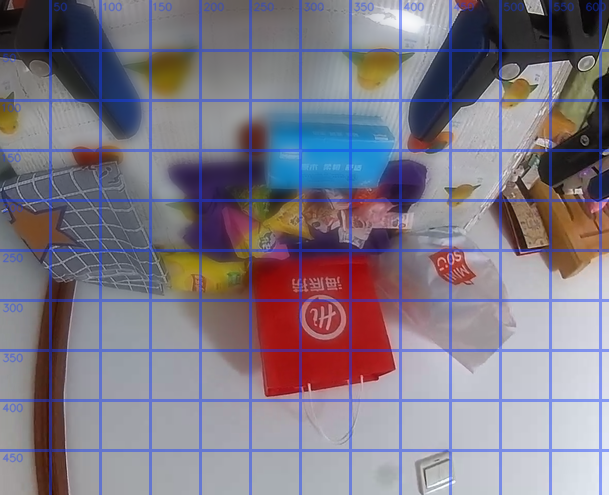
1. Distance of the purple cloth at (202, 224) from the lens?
Looks like 19.3 inches.
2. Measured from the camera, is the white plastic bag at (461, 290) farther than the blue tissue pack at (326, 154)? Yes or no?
yes
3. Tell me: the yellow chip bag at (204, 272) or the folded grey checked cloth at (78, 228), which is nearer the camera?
The folded grey checked cloth, it seems.
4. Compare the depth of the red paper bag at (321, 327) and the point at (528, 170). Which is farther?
The point at (528, 170), by depth.
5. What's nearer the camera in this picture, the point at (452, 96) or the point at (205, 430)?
The point at (452, 96) is nearer the lens.
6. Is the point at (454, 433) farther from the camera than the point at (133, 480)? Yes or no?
yes
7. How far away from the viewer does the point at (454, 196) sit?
The depth is 22.3 inches.
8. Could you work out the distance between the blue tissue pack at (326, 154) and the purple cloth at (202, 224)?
It comes to 9.4 inches.
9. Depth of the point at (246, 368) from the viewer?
23.8 inches, roughly.
